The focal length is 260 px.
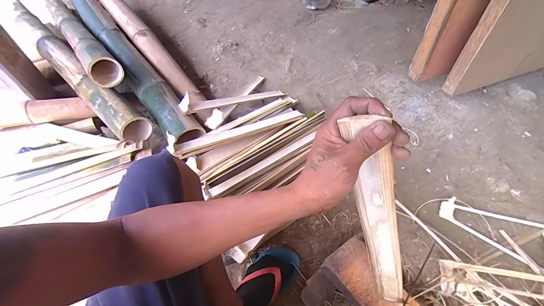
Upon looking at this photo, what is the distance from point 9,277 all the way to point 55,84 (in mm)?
1439

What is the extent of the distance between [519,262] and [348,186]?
0.759 meters

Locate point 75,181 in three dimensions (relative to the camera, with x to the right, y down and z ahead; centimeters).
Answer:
(-52.7, 7.8, 69.7)

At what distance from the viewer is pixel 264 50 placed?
131.2 centimetres

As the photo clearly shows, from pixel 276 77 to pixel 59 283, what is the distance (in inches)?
41.92

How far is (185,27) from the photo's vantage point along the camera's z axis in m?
1.548

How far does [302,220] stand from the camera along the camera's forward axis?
2.510 feet

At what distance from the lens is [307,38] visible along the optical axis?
4.546ft

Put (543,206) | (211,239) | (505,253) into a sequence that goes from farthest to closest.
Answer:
(543,206) → (505,253) → (211,239)

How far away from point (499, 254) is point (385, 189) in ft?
2.182

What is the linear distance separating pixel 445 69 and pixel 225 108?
2.815 feet

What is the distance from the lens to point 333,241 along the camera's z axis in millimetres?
733

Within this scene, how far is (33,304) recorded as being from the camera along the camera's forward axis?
0.229m

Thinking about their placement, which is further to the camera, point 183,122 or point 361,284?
point 183,122

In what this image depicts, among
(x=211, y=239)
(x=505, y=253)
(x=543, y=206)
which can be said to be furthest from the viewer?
(x=543, y=206)

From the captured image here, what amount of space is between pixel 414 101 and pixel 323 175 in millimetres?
973

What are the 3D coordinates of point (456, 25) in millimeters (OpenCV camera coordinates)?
(625, -432, 881)

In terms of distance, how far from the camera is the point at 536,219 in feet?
2.471

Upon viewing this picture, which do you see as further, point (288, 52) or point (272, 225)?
point (288, 52)

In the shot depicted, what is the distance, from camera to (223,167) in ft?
2.457

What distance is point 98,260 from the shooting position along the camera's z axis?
0.263 metres

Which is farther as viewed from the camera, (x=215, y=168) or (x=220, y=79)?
(x=220, y=79)

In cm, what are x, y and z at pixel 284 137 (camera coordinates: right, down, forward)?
(4.0, -5.0, 83.5)
